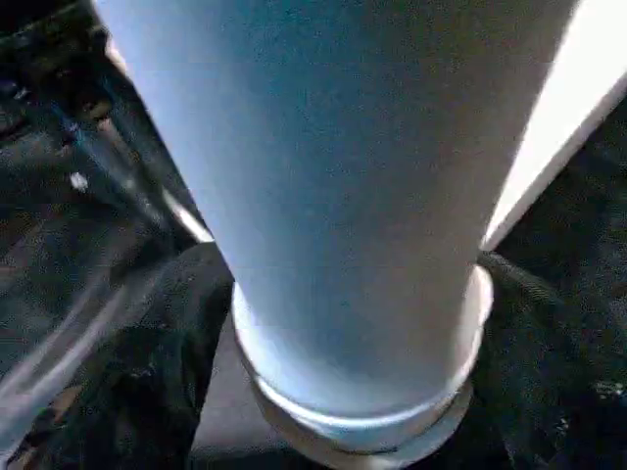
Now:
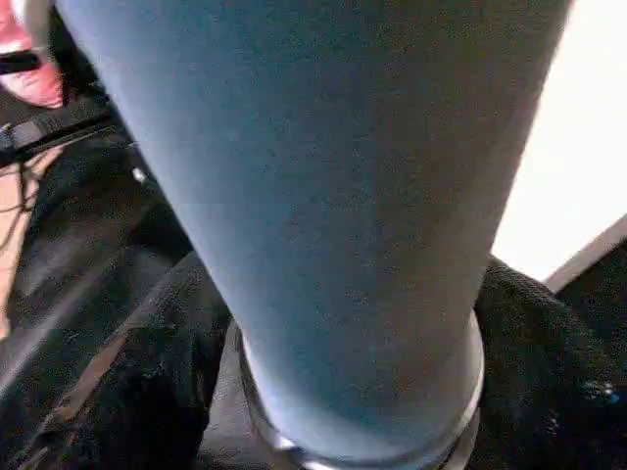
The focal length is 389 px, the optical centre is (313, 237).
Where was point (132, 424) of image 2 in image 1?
on the gripper
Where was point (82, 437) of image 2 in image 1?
on the gripper
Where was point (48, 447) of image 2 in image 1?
on the gripper
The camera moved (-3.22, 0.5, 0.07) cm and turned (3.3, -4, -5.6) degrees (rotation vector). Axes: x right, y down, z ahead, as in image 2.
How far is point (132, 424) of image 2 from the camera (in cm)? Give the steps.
Same point in image 1: it moves with the camera, so can't triangulate
Depth ~ 6.1 cm
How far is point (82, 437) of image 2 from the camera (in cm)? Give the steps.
Same point in image 1: it moves with the camera, so can't triangulate
Depth ~ 5.4 cm
